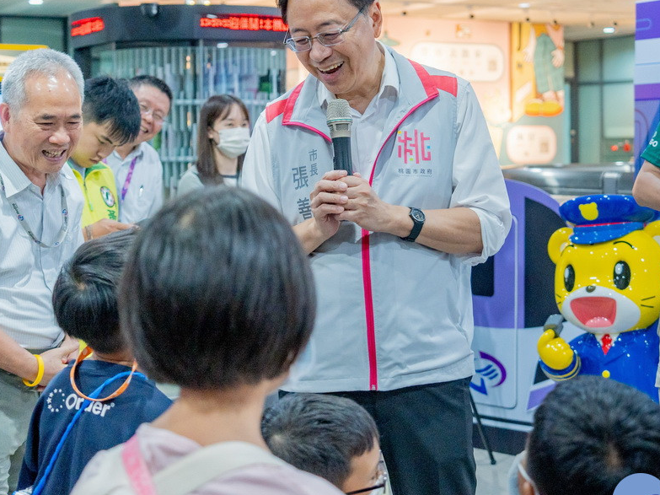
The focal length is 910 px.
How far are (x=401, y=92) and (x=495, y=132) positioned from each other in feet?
51.4

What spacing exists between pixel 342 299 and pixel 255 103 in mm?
5505

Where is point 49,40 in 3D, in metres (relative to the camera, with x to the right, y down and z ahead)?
(-4.98, -3.67, 16.25)

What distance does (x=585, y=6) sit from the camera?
50.5 ft

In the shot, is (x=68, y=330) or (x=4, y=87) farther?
(x=4, y=87)

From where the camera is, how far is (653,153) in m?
2.59

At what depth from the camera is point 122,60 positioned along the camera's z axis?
296 inches

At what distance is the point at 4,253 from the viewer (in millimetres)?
2140

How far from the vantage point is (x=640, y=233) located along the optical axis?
318 centimetres

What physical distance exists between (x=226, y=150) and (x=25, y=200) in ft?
7.08

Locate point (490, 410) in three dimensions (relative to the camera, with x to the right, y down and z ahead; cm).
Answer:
(81, 81, 456)

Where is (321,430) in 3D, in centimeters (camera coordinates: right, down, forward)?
(-1, 33, 168)

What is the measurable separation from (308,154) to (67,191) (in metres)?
0.72

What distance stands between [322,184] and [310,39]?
0.33m

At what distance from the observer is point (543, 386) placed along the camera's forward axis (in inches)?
170

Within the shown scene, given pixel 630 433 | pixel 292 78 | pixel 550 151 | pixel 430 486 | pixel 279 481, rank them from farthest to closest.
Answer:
pixel 550 151 → pixel 292 78 → pixel 430 486 → pixel 630 433 → pixel 279 481

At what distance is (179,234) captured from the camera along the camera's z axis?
85 centimetres

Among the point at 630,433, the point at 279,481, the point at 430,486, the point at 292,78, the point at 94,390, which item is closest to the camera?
the point at 279,481

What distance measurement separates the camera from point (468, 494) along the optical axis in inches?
76.1

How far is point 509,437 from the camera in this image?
4519 millimetres

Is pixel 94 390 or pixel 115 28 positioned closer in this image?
pixel 94 390

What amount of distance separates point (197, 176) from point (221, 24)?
10.6 ft

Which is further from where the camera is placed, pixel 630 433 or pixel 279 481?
pixel 630 433
